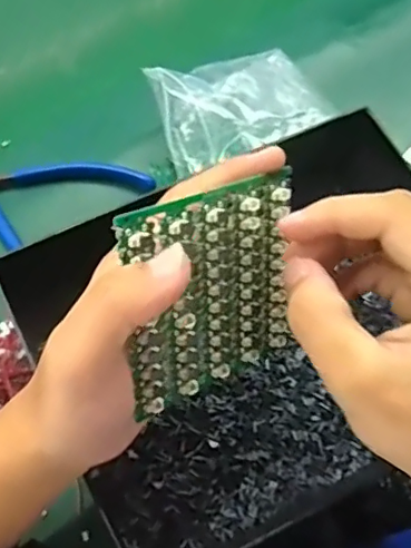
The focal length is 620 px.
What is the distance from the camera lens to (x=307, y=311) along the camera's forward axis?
228mm

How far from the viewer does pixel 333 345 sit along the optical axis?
0.221 m

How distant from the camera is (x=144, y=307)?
7.92 inches

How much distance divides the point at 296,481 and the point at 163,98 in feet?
0.872

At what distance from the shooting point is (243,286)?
26.0cm

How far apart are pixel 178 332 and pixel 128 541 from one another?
0.485ft

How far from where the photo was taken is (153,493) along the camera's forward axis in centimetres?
32.8

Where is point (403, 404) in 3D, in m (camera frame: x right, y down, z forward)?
(0.067, 0.045, 0.215)

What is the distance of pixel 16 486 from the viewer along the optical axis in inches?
9.08

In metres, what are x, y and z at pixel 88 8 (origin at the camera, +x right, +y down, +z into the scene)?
(-0.163, -0.363, 0.878)

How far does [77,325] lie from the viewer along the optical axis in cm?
20.5

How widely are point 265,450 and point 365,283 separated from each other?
118 mm

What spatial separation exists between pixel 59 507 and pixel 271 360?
5.86 inches

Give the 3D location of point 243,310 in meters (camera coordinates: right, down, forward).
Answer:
(0.015, 0.016, 0.264)

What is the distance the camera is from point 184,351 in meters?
0.243

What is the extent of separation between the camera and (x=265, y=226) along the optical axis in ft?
0.849
